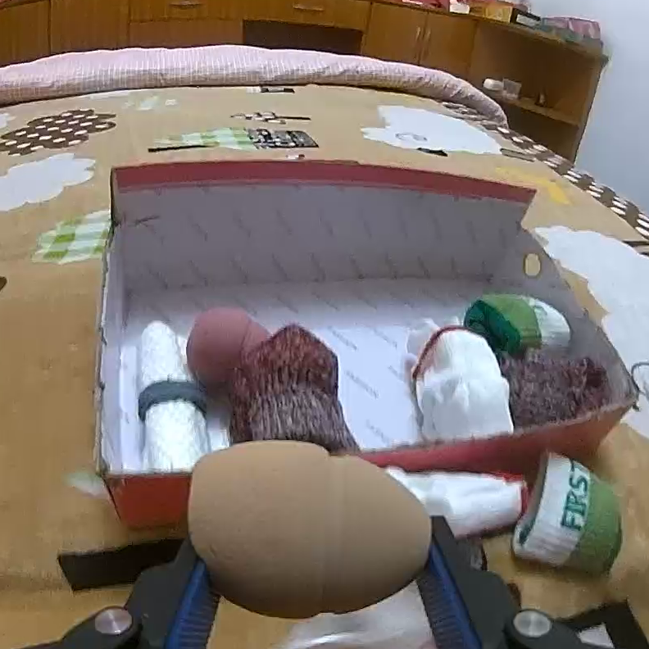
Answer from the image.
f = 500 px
**If you moved straight from the lens to each object at the same pace, which trip, to the red shoebox or the tan sock ball, would be slower?**
the red shoebox

**Assuming identical actual sizes, which would cover fewer pixels: the red shoebox or the tan sock ball?**
the red shoebox

**In a Cartesian frame with y pointing up over the image, would subtracting the y of the red shoebox from the y of the tan sock ball give a negative or positive number?**
negative

